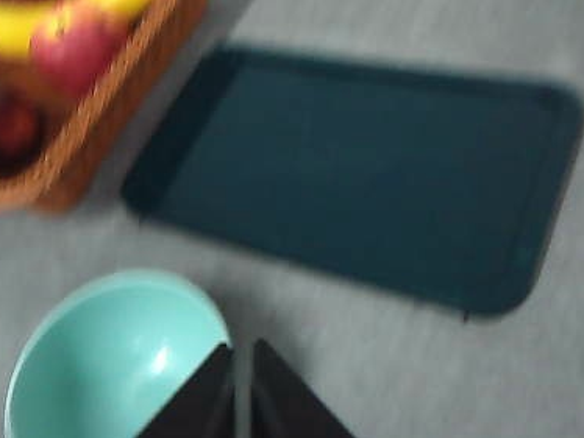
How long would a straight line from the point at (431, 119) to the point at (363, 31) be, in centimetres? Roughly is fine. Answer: 10
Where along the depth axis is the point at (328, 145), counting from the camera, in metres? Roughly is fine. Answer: 0.46
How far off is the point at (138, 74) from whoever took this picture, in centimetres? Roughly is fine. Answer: 49
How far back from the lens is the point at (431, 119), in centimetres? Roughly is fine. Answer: 45
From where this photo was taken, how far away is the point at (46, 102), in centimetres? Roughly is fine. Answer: 54
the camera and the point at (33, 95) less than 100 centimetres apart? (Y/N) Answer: Y
